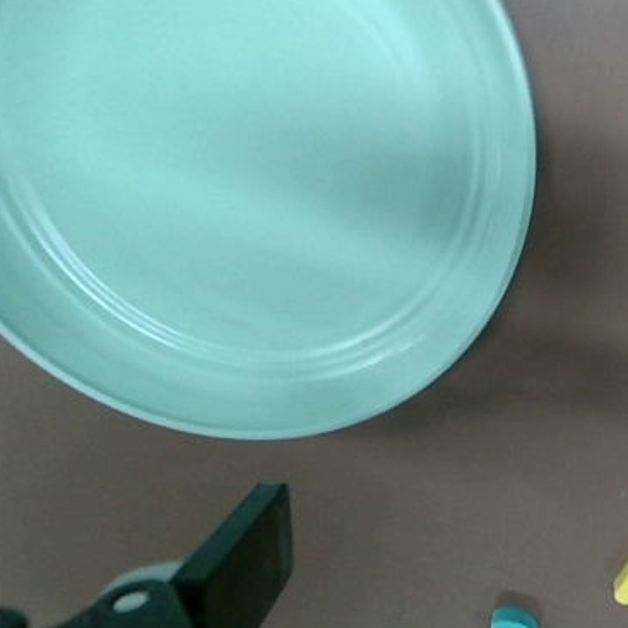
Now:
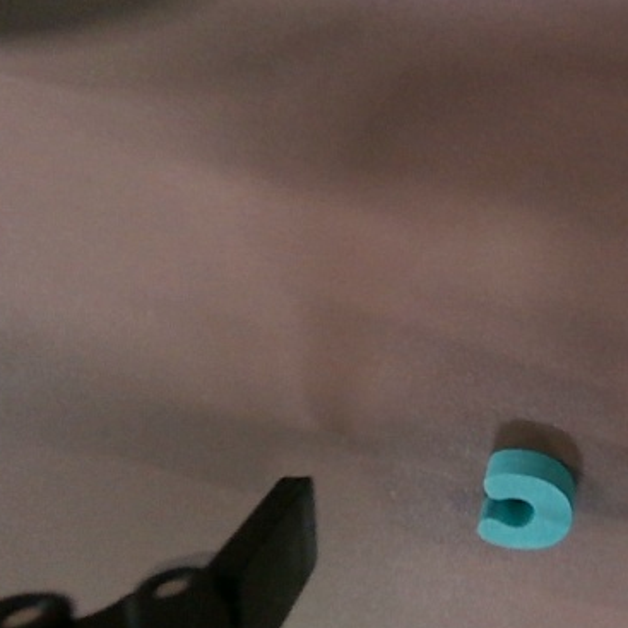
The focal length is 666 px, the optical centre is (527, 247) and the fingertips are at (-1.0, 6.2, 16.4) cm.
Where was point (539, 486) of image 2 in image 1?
out of view
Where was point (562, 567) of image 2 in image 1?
out of view
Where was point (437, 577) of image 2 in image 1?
out of view
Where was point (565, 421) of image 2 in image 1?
[534, 592]
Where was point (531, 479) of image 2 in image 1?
[516, 624]
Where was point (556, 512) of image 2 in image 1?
out of view
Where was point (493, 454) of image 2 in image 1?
[495, 609]
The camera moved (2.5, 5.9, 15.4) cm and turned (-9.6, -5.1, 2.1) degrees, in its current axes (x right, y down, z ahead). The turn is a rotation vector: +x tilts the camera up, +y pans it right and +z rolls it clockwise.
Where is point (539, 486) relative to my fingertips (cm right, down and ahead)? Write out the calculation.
In image 1: out of view, so can't triangulate
Estimated depth ~ 14.6 cm
Right of the camera = (x - centre x) * depth / focal length = (539 - 527) * 14.6 / 666 = 0.3 cm
Down from the camera = (y - centre y) * depth / focal length = (486 - 247) * 14.6 / 666 = 5.2 cm
From the fingertips = (right, down, depth) - fingertips = (0.3, 5.2, 14.6) - (-1.0, 6.2, 16.4) = (1.3, -1.0, -1.8) cm
Between the fingers? maybe
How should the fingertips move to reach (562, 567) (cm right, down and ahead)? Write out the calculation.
In image 1: out of view, so can't triangulate
Estimated depth ~ 16.7 cm
Right of the camera = (x - centre x) * depth / focal length = (562 - 527) * 16.7 / 666 = 0.9 cm
Down from the camera = (y - centre y) * depth / focal length = (567 - 247) * 16.7 / 666 = 8.0 cm
From the fingertips = (right, down, depth) - fingertips = (0.9, 8.0, 16.7) - (-1.0, 6.2, 16.4) = (1.9, 1.8, 0.3) cm
Between the fingers? no
